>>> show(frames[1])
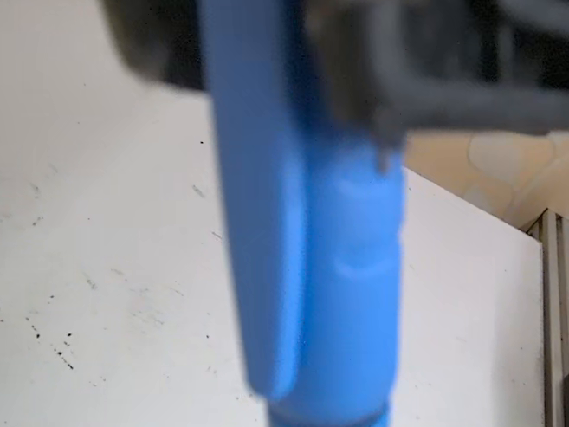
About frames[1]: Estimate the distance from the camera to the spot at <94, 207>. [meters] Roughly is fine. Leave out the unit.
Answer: 0.42
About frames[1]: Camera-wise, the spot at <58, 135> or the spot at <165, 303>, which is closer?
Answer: spot at <165, 303>
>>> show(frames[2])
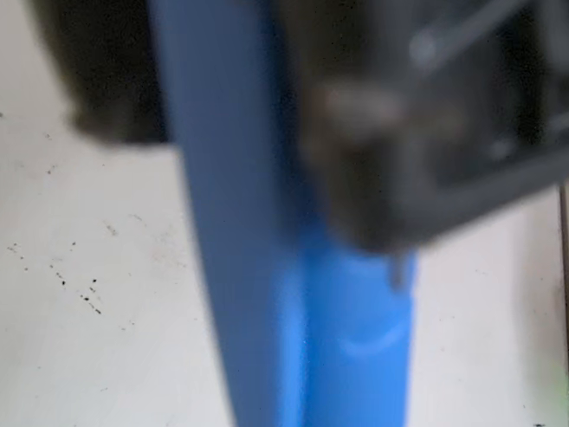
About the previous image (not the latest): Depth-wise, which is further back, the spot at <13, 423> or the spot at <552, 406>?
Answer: spot at <552, 406>
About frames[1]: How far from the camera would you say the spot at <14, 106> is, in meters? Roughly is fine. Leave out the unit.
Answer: 0.46
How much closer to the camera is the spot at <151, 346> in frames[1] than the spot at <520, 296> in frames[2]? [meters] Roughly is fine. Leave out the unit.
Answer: 0.09
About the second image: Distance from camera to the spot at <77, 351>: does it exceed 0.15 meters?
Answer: Yep.
